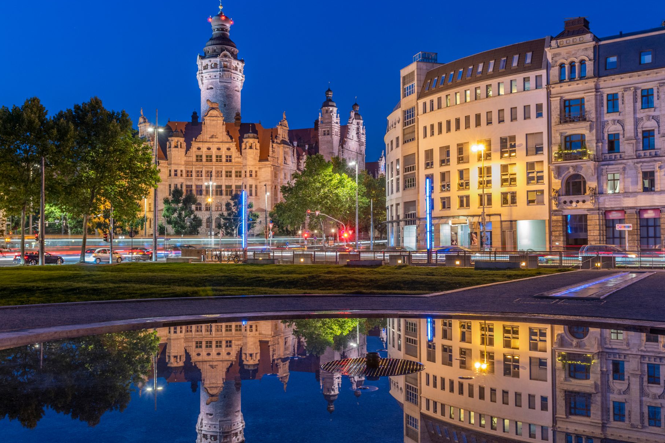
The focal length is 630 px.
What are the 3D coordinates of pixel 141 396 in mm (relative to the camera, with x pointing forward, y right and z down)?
(8547, -2604, 2391)

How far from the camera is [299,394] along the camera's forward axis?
8733mm

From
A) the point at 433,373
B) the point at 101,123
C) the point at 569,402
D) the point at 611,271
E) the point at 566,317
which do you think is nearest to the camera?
the point at 569,402

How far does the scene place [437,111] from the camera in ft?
247

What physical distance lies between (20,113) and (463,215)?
45.2 m

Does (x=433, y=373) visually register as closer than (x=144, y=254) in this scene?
Yes

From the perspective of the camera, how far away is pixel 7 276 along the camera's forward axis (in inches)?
1168

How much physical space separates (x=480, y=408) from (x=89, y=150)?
2041 inches

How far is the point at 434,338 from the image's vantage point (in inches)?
516

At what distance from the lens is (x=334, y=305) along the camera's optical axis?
19.6 metres

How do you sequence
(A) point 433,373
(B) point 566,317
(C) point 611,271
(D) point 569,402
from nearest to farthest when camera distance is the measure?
(D) point 569,402 < (A) point 433,373 < (B) point 566,317 < (C) point 611,271

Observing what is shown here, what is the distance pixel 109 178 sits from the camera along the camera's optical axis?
53130 millimetres

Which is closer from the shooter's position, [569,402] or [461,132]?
[569,402]

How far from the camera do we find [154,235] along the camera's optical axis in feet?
180

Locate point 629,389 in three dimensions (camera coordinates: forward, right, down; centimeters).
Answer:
(829, 400, 226)

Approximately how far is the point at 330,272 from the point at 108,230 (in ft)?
182

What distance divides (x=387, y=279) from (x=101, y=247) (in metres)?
60.0

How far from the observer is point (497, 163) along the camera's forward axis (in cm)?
6797

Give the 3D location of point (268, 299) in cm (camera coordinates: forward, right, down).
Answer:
(2133, -216, 267)

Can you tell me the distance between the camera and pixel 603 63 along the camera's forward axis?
60366mm

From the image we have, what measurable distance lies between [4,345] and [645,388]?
1139 cm

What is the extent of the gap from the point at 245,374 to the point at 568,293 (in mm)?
14465

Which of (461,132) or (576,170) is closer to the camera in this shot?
(576,170)
